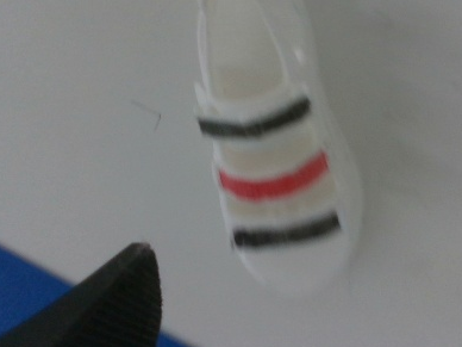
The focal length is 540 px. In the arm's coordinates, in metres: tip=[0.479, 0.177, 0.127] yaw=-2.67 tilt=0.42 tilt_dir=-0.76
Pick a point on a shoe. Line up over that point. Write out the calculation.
Shoe: at (288, 184)
Spot straight below the gripper: (347, 224)
Offset right in the picture: about -0.021 m
Offset up in the picture: about 0.018 m
Picture right, in the arm's axes = (cos(yaw), sin(yaw)) = (cos(-2.67), sin(-2.67)) = (-0.891, -0.454)
Picture up, in the arm's axes = (-sin(yaw), cos(yaw)) = (0.454, -0.891)
Move = offset right * picture right + offset up * picture up = -0.021 * (-0.891, -0.454) + 0.018 * (0.454, -0.891) = (0.027, -0.007) m
Target = tip + move = (0.479, 0.177) + (0.027, -0.007) = (0.506, 0.170) m
Length of the move = sqrt(0.027^2 + (-0.007)^2) = 0.028 m
Lined up already (within 0.02 m)? 0.028 >= 0.02, so no
